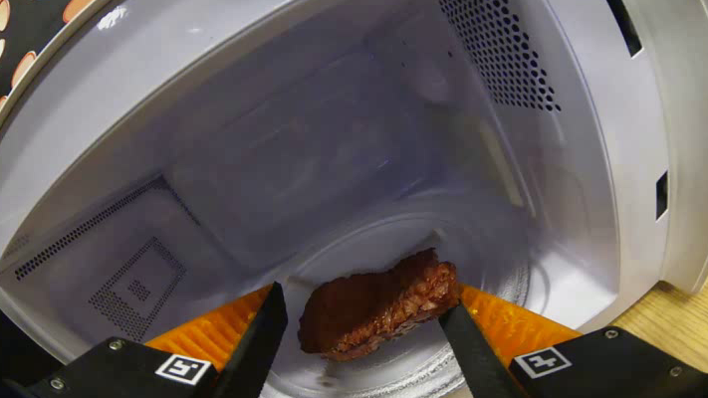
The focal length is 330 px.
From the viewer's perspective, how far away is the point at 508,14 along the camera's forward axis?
0.069m

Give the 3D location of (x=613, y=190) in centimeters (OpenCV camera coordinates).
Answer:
(8.6, 0.2, 7.8)

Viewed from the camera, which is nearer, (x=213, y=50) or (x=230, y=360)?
(x=213, y=50)

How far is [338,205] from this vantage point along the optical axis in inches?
13.39

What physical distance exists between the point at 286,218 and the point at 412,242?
0.498ft

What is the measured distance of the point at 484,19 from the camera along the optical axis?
3.22 inches

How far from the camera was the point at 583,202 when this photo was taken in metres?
0.102

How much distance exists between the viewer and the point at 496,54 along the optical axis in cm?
9.1

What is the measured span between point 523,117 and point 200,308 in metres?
0.314

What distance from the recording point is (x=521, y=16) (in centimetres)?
6.4

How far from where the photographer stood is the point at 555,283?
0.464 feet

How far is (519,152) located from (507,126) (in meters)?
0.017

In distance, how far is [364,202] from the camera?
339mm

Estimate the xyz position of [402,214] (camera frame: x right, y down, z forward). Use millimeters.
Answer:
(46, 17, 296)

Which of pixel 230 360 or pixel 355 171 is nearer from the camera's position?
pixel 230 360

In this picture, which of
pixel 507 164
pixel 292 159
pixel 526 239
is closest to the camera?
pixel 507 164

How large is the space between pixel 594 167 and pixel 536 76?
40 millimetres

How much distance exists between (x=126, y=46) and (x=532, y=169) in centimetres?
15.8

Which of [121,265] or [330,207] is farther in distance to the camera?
[330,207]

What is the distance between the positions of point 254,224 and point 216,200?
0.172ft

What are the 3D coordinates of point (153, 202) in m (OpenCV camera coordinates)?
(-0.212, 0.013, 0.288)

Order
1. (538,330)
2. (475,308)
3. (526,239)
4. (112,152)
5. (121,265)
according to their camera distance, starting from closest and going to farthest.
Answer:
(112,152)
(538,330)
(475,308)
(526,239)
(121,265)

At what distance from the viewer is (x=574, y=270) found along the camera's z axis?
0.137 m
